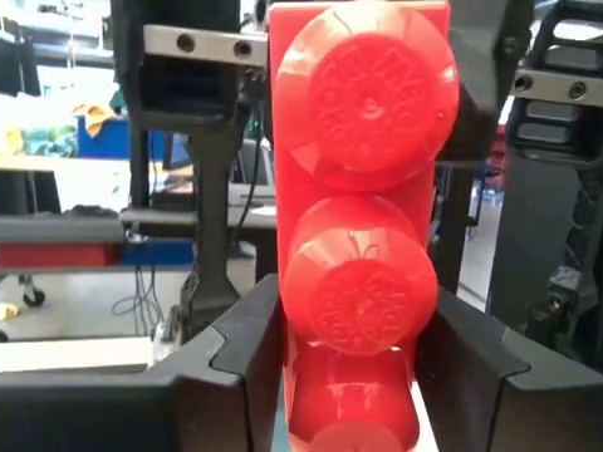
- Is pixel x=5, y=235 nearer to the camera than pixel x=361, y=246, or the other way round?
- Pixel x=361, y=246
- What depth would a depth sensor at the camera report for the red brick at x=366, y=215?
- Approx. 77mm
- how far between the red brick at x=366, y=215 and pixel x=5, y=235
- Approx. 2401mm
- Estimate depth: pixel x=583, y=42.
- Approx. 156mm
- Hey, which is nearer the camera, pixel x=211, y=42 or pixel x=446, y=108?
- Pixel x=446, y=108
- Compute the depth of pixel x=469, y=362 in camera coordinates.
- Approx. 69mm
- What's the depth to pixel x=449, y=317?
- Approx. 80mm
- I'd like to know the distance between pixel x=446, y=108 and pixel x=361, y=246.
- Approx. 28mm
